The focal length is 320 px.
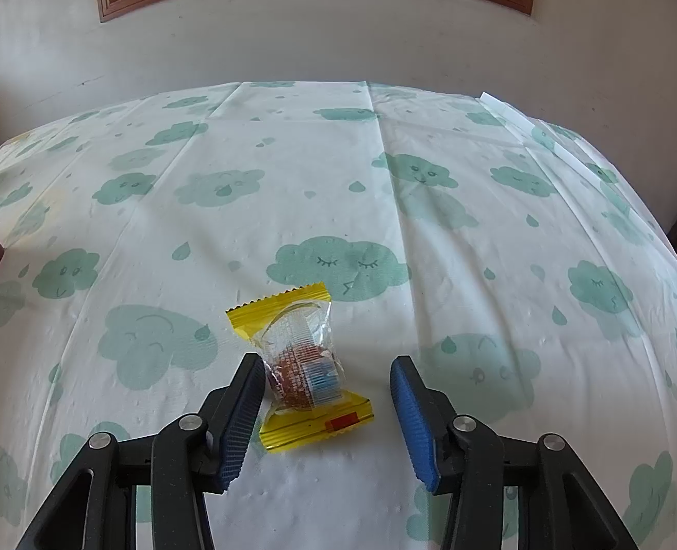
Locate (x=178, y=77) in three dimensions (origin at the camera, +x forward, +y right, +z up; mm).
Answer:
(893, -577, 731)

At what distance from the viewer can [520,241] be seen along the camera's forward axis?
187 millimetres

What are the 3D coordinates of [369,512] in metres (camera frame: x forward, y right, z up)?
(0.090, 0.012, -0.084)

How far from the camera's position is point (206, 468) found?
0.193ft

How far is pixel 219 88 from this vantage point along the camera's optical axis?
37.8cm

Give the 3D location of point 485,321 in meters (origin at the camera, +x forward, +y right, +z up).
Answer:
(0.146, 0.074, -0.023)

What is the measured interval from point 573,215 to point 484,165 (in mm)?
93

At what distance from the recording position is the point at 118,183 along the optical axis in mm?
216

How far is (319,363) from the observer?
0.104m

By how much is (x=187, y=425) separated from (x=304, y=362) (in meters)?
0.046

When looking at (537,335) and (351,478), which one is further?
(537,335)

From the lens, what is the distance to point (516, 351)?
0.135 metres

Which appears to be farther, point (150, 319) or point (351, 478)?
point (150, 319)

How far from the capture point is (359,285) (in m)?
0.157

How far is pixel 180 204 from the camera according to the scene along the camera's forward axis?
0.195m

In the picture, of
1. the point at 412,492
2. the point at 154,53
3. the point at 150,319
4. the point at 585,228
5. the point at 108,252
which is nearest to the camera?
the point at 412,492

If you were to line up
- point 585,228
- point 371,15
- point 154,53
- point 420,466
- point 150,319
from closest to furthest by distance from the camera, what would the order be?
point 420,466
point 150,319
point 585,228
point 371,15
point 154,53

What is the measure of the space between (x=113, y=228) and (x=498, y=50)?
1.163 meters

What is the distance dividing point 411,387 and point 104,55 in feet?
4.851

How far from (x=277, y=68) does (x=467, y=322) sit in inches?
42.04

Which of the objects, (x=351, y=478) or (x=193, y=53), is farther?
(x=193, y=53)

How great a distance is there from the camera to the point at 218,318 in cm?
14.0

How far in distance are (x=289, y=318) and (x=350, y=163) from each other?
0.155 meters
